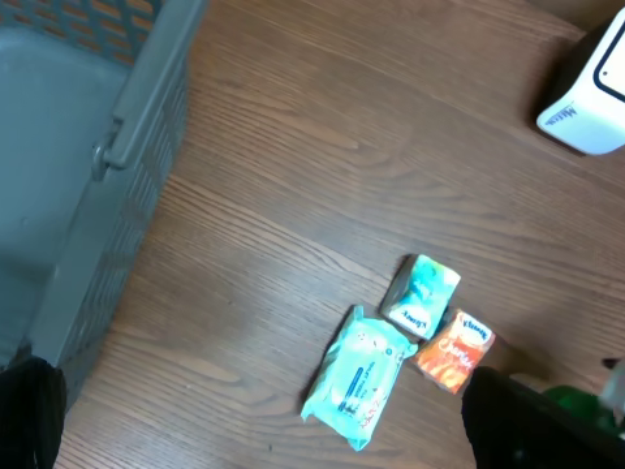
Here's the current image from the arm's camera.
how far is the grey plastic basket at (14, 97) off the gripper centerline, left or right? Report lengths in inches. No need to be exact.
10 in left.
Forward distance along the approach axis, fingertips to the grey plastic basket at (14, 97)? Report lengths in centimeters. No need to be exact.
Roughly 37 cm.
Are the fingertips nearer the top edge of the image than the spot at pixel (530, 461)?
Yes.
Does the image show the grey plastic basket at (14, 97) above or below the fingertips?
Above.
